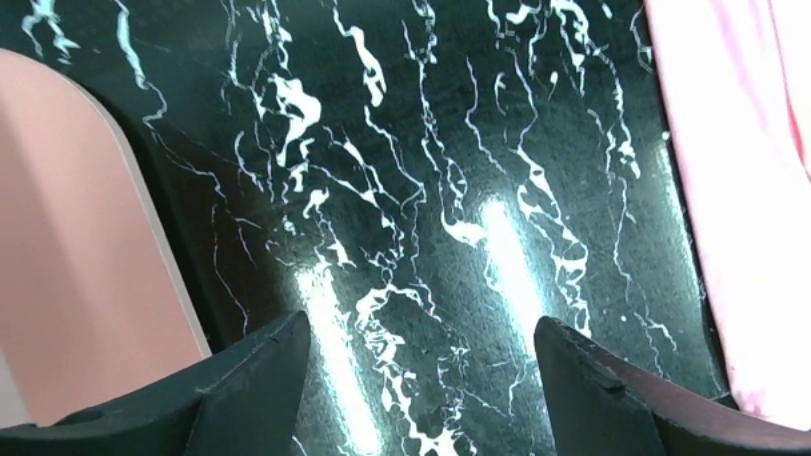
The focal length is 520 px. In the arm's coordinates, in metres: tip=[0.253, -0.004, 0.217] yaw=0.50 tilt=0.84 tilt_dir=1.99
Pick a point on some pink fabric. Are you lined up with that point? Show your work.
Pink fabric: at (754, 203)
Spot straight below the gripper: (397, 281)
Error right in the image: about 0.252 m
Error up in the image: about 0.057 m
Image right, in the arm's axes = (cos(yaw), sin(yaw)) = (cos(0.50), sin(0.50)) = (0.878, 0.479)
Image up, in the arm's axes = (-sin(yaw), cos(yaw)) = (-0.479, 0.878)
Move = error right * image right + error up * image up = 0.252 * (0.878, 0.479) + 0.057 * (-0.479, 0.878) = (0.194, 0.171) m
Goal = tip + move = (0.253, -0.004) + (0.194, 0.171) = (0.447, 0.167) m
Distance to move = sqrt(0.194^2 + 0.171^2) = 0.259 m
Lined up (within 0.02 m)? 0.259 >= 0.02, so no
